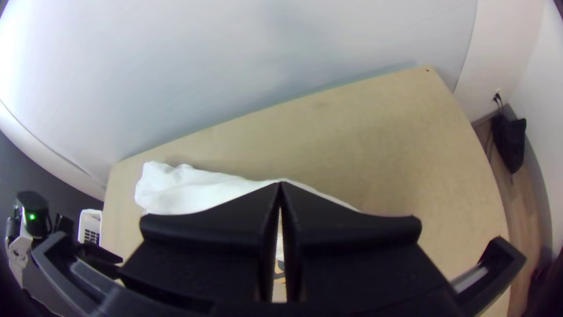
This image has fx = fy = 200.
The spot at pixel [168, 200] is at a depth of 39.9 cm.
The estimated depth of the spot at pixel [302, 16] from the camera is 35.2 cm.
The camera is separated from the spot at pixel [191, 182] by 41.3 cm.
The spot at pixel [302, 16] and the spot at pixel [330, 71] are 16.4 cm apart.
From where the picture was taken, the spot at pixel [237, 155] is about 44.4 cm away.
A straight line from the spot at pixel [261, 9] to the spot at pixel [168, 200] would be 45.7 cm long.
